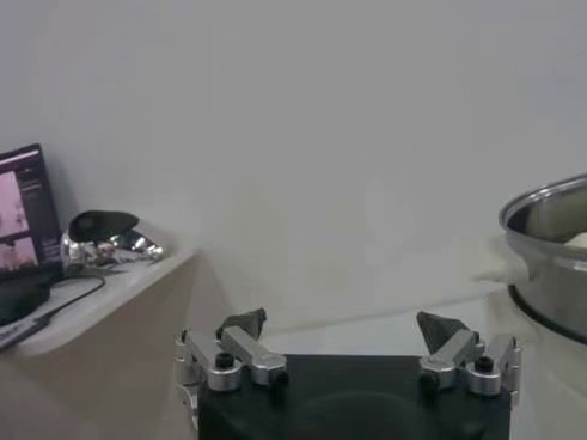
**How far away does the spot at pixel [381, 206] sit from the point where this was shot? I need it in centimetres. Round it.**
The spot at pixel [381, 206] sits 69cm from the camera.

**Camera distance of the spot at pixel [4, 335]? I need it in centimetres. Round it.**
Seen from the camera, the spot at pixel [4, 335] lies at a depth of 45cm.

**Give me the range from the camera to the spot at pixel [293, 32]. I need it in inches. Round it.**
Relative to the camera, the spot at pixel [293, 32] sits at a depth of 26in.

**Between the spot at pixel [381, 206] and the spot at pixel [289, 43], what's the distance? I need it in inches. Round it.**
From the spot at pixel [381, 206] to the spot at pixel [289, 43] it is 13in.

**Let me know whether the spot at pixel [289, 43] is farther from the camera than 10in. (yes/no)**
yes

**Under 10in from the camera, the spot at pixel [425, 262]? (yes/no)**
no

